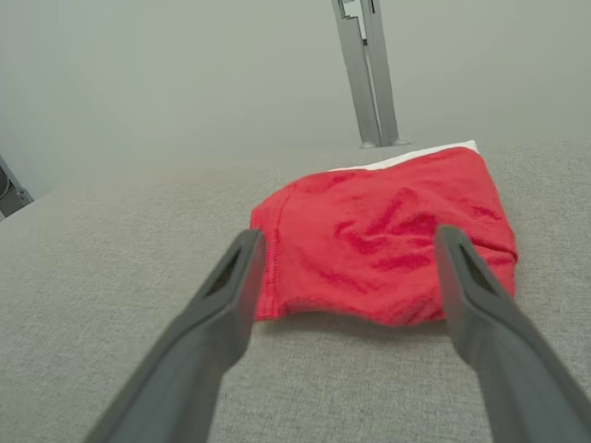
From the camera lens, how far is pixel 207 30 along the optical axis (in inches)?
31.52

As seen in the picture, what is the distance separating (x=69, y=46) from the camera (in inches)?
36.56

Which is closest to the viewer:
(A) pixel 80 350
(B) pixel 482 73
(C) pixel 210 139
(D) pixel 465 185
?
(D) pixel 465 185

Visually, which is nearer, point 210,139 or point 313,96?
point 313,96

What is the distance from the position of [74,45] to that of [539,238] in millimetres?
986

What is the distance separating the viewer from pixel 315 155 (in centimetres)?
49.8

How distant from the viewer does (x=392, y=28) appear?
68.5 centimetres

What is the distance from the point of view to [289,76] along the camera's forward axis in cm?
79.6

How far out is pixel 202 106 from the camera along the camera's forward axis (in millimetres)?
903

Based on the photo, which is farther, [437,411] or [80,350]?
[80,350]

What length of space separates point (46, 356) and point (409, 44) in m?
0.657

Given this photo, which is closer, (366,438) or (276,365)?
(366,438)

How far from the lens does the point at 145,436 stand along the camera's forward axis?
62 mm

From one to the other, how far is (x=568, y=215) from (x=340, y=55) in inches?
21.94

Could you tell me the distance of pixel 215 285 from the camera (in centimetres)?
9.3

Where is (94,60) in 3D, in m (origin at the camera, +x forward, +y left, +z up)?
(0.928, 0.427, 0.345)

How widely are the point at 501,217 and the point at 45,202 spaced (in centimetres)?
61.0

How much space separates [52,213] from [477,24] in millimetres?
675

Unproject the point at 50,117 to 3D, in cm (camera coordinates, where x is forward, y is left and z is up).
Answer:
(106.9, 59.1, 25.3)

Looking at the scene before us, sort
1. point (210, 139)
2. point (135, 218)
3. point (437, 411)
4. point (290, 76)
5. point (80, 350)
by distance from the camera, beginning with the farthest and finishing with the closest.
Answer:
1. point (210, 139)
2. point (290, 76)
3. point (135, 218)
4. point (80, 350)
5. point (437, 411)

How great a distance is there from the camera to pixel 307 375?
23.6 cm

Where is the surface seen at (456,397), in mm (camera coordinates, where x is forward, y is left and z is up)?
(201, -78, -86)

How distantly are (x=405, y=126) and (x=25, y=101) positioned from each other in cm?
91.5
